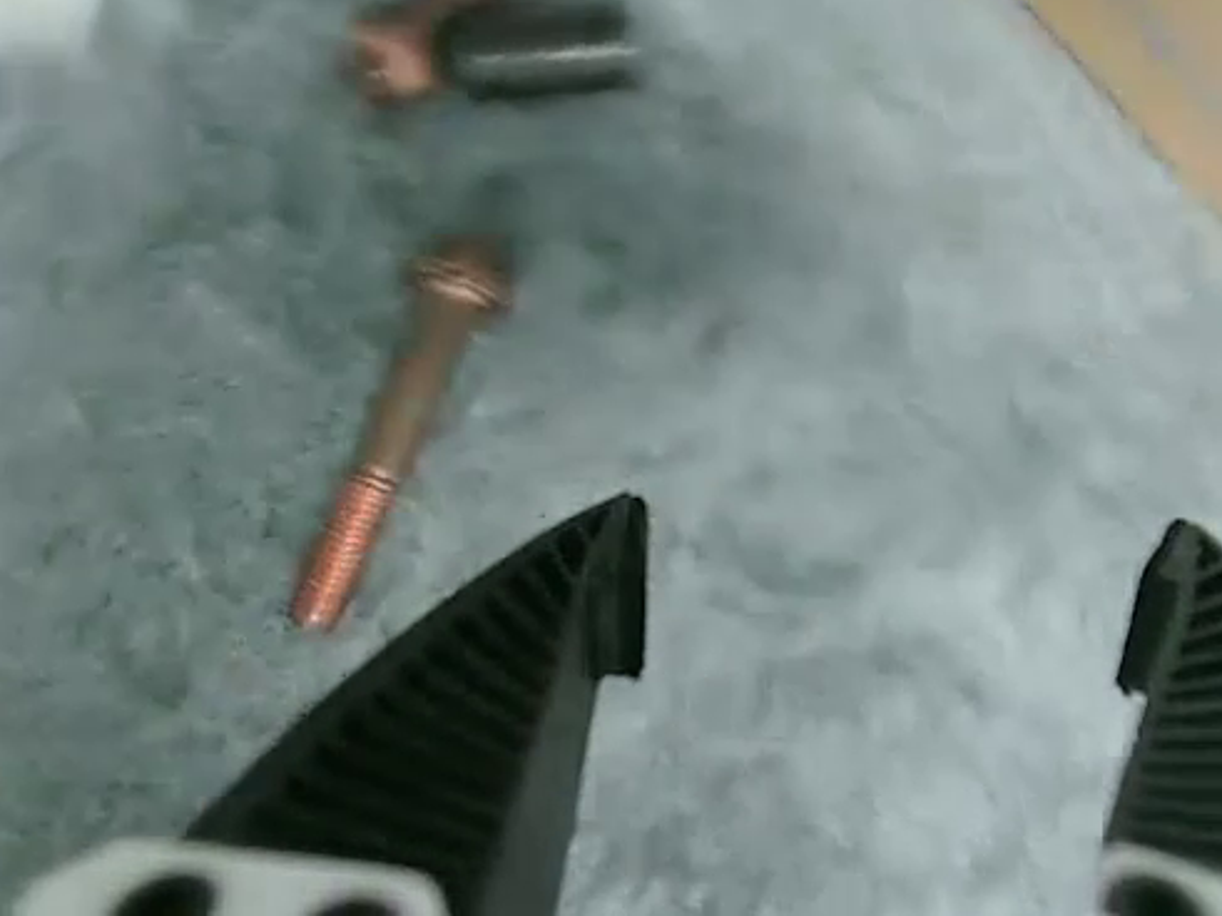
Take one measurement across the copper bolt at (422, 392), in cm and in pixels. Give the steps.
Actual size ≈ 7.3 cm
Edge pixels: (342, 614), (477, 241)
Size in pixels = √((477 − 342)² + (614 − 241)²) = 397 px
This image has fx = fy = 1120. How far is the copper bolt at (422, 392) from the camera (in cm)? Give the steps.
Distance from the camera = focal length × actual size / size in pixels = 1120 × 7.3 / 397 = 20.6 cm
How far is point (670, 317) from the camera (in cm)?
22.7
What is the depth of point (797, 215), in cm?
23.8
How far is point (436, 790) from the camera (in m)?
0.084
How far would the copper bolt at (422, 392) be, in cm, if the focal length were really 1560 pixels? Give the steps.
Distance from the camera = focal length × actual size / size in pixels = 1560 × 7.3 / 397 = 28.7 cm
